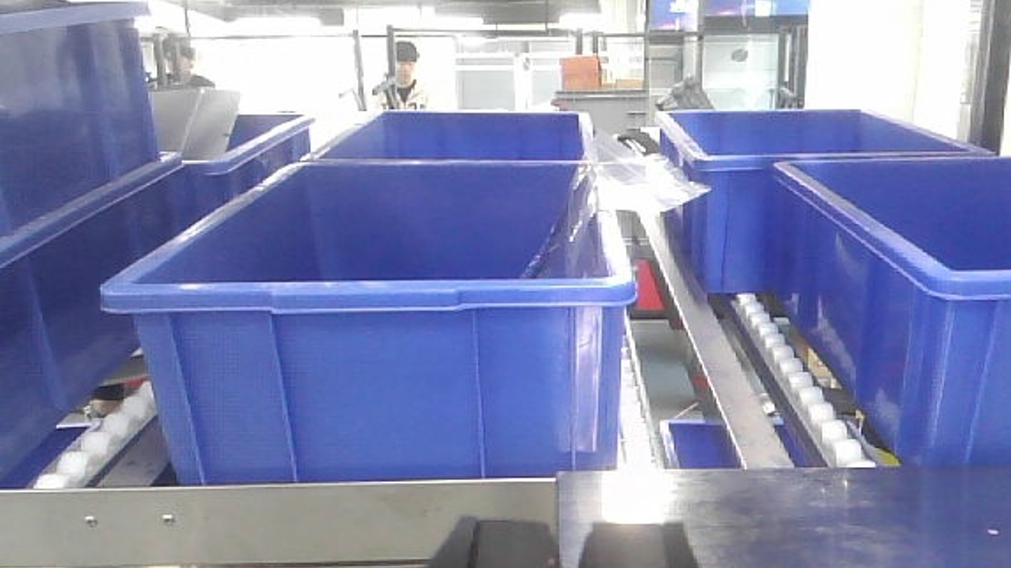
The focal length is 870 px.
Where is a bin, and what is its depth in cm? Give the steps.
Position in the image: (343, 328)
Edge pixels: (139, 325), (624, 314)
Size in pixels = √((624 - 139)² + (325 - 314)²) = 485 px
Physical size ≈ 31.4 cm
Distance from the camera = focal length × physical size / size in pixels = 870 × 31.4 / 485 = 56.3 cm
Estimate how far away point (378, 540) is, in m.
0.63
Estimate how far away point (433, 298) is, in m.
0.56
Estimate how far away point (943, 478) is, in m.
0.57
